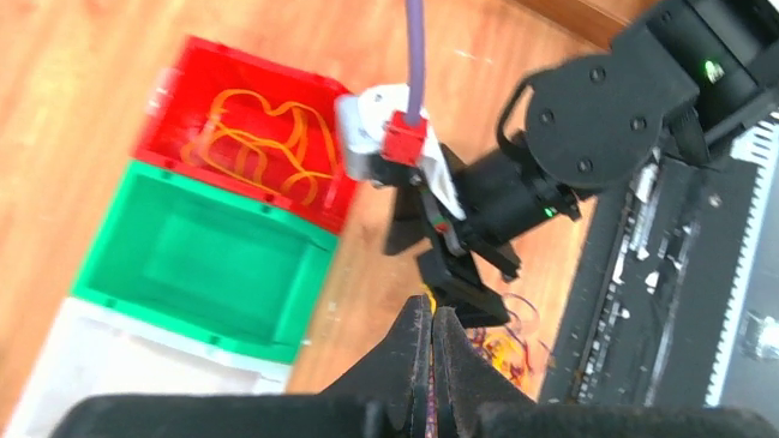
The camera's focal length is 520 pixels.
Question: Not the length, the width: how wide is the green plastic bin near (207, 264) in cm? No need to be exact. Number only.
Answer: 12

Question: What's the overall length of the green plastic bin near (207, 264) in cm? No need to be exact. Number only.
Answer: 18

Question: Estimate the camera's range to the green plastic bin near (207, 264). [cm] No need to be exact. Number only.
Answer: 49

